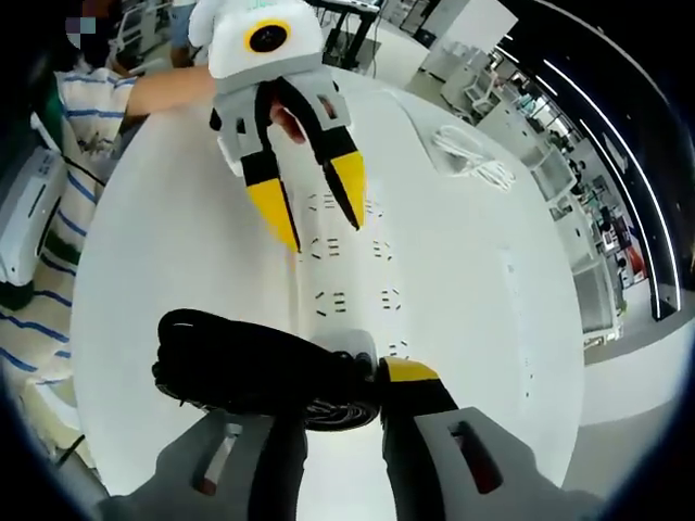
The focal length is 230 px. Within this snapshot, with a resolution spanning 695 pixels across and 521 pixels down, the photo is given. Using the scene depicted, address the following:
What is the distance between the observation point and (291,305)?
193 mm

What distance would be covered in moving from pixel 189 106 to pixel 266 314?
1.008 ft

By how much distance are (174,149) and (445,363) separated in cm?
39.4

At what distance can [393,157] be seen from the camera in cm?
32.1

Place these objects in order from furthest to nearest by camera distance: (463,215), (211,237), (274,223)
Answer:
1. (463,215)
2. (211,237)
3. (274,223)

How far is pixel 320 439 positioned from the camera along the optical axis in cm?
15.6

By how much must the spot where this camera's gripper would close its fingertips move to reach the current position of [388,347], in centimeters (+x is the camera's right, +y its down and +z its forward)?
(2.6, 2.2, 6.5)

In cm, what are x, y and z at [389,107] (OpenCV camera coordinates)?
(8.7, -30.6, 38.2)

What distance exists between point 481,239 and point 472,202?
0.244 ft

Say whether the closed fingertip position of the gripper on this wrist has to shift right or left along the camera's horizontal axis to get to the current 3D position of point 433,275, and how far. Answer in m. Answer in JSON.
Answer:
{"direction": "right", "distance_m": 0.093}

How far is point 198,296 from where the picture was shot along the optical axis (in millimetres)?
160

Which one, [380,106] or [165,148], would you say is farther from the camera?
[380,106]

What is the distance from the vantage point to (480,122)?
208.0 cm

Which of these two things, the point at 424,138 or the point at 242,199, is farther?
the point at 424,138

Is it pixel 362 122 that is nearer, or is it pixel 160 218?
pixel 160 218

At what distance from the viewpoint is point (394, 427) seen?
6.6 cm

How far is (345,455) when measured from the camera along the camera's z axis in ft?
0.515

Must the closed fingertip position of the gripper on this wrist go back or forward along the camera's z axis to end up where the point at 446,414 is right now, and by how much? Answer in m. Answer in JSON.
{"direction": "back", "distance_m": 0.067}

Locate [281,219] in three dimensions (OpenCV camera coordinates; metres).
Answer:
(-0.039, -0.025, 0.136)

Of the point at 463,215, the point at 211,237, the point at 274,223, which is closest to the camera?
the point at 274,223

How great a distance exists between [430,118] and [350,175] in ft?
1.428

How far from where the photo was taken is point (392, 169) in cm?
30.9

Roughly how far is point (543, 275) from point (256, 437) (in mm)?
590

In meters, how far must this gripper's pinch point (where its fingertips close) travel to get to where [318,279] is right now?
0.083

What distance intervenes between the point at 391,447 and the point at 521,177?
2.730 ft

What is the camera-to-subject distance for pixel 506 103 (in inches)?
67.58

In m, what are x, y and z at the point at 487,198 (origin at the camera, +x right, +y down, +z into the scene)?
(0.278, -0.124, 0.382)
